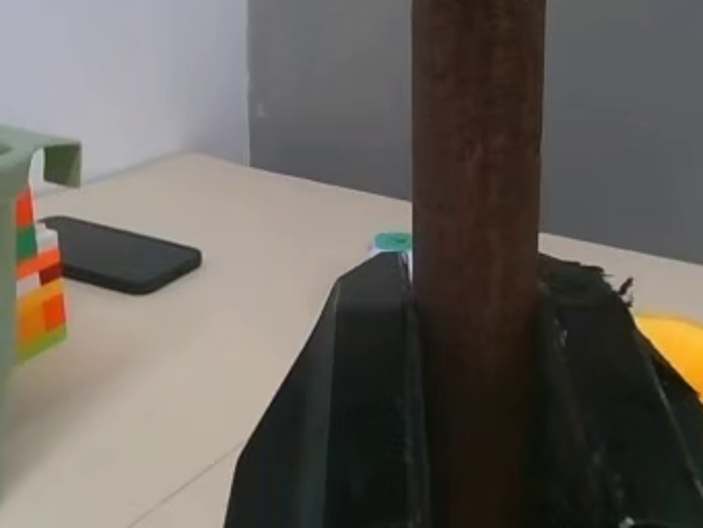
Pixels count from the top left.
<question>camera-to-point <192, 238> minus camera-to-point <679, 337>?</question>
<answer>Point <192, 238> sits 25.1 centimeters further back.</answer>
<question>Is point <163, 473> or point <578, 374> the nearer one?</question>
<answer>The nearer one is point <578, 374>.</answer>
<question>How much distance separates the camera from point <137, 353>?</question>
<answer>Around 46.3 centimeters.</answer>
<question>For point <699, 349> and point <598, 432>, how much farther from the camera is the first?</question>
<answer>By about 31.7 centimeters.</answer>
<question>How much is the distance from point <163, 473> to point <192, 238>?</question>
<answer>It's about 29.4 centimeters.</answer>
